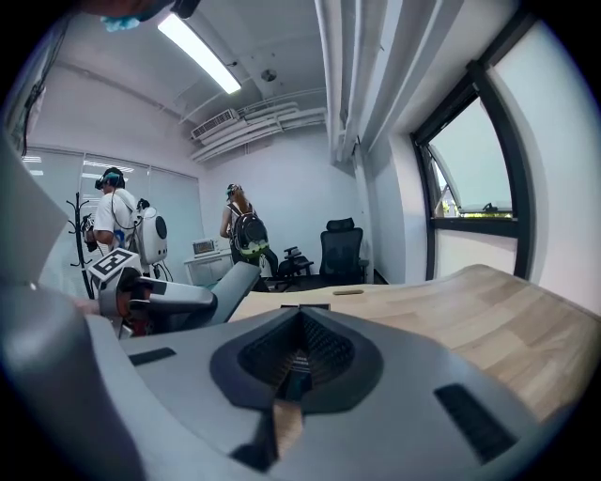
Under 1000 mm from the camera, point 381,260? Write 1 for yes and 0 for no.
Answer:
0
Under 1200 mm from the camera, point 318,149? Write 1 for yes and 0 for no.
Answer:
0
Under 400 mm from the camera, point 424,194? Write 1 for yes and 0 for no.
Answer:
0
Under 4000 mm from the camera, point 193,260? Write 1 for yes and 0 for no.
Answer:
1
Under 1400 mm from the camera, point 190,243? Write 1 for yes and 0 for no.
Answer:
0
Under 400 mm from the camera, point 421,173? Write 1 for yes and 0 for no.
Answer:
0
